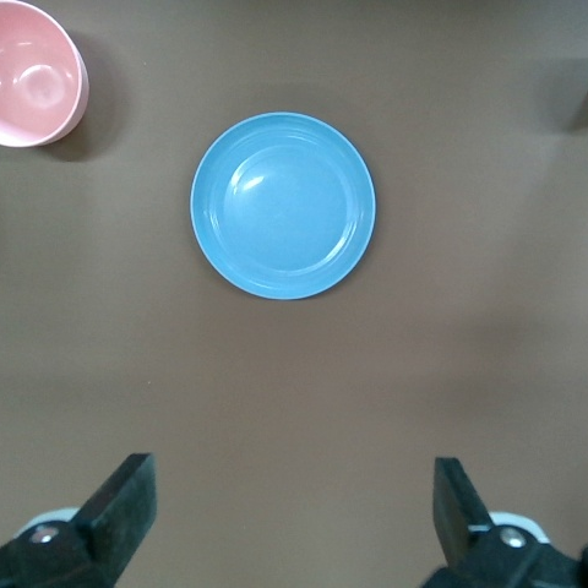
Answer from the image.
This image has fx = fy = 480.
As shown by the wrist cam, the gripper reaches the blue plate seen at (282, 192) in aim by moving up.
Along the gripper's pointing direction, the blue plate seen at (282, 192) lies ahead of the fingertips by 15 in.
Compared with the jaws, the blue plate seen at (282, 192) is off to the left.
